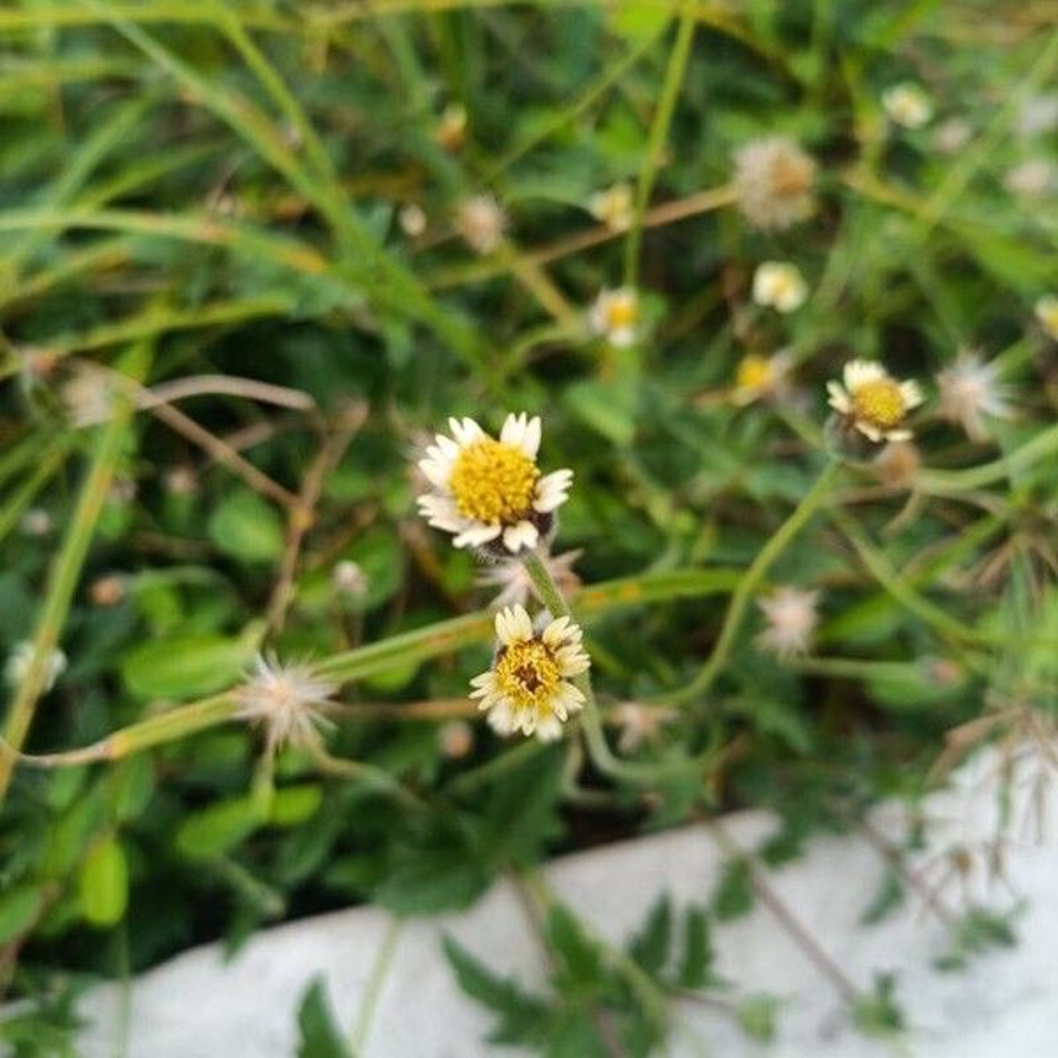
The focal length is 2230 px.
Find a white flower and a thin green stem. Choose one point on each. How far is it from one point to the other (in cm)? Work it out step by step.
White flower: at (491, 485), depth ≈ 24.0 cm
Thin green stem: at (752, 586), depth ≈ 30.7 cm
Offset in the image plane ≈ 3.7 cm
Depth offset = 30.7 − 24.0 = 6.7 cm
Distance = √(offset in the image plane² + depth offset²) = √(3.7² + 6.7²) = 7.7 cm
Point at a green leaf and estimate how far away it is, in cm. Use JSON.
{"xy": [186, 665], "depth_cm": 31.1}
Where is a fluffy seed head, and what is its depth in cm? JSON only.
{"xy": [284, 702], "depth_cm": 27.6}
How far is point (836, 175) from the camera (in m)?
0.368
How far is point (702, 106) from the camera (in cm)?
36.4
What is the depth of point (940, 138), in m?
0.373
